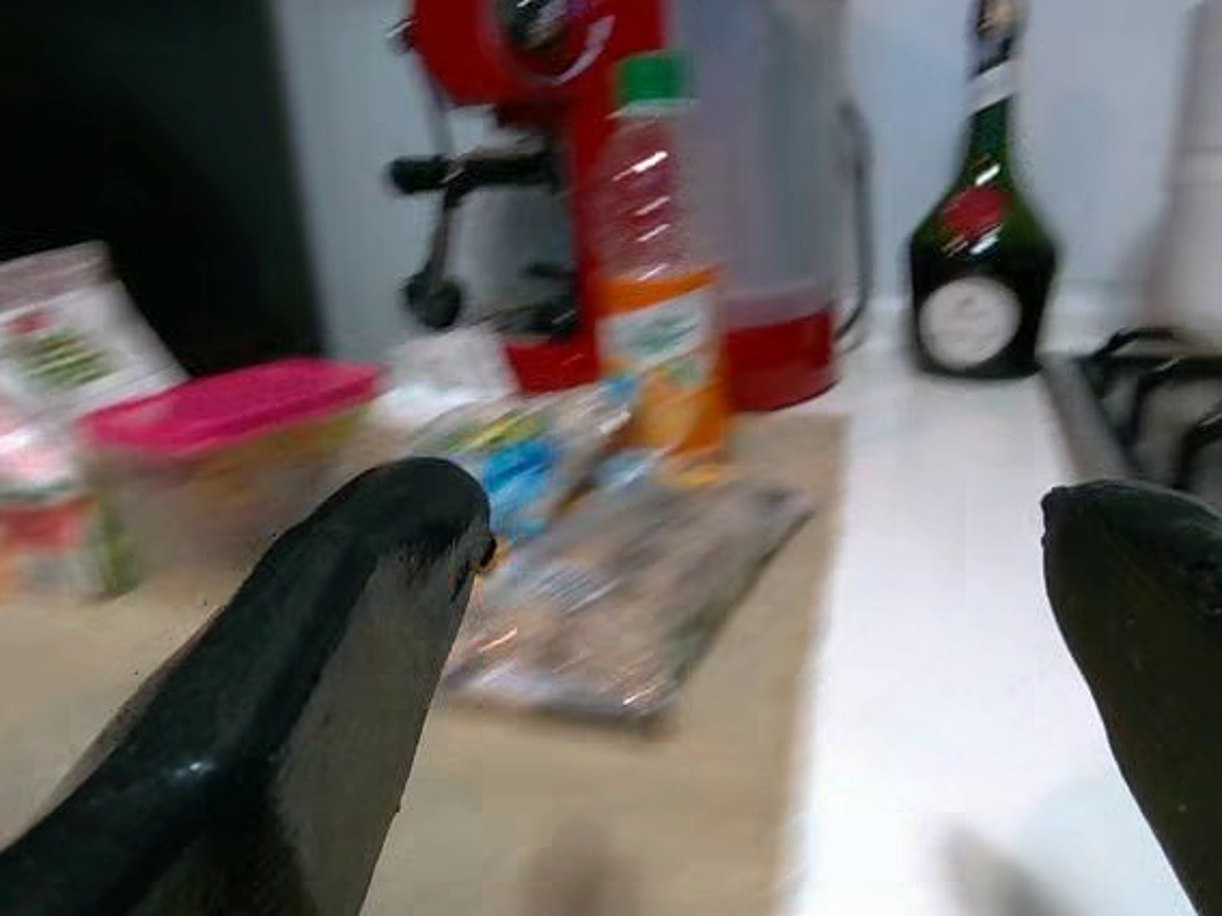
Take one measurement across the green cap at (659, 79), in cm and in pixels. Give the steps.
Real size: about 3.0 cm
Opposite edges: (617, 79), (688, 79)
Size in pixels = 688 - 617 = 71 px
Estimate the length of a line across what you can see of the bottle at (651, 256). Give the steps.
Real size: about 4.6 cm
Opposite edges: (599, 260), (705, 253)
Size in pixels = sqrt((705 - 599)^2 + (260 - 253)^2) = 106 px
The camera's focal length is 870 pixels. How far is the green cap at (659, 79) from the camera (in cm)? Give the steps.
Distance from the camera = focal length * real size / size in pixels = 870 * 3.0 / 71 = 36.8 cm
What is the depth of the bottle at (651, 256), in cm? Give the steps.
Distance from the camera = focal length * real size / size in pixels = 870 * 4.6 / 106 = 37.8 cm
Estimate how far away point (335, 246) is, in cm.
84.4
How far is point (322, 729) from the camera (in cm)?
6.3
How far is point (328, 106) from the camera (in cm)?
82.3
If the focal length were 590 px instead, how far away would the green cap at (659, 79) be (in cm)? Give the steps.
Distance from the camera = focal length * real size / size in pixels = 590 * 3.0 / 71 = 24.9 cm
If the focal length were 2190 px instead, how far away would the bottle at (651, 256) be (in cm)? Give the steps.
Distance from the camera = focal length * real size / size in pixels = 2190 * 4.6 / 106 = 95.0 cm
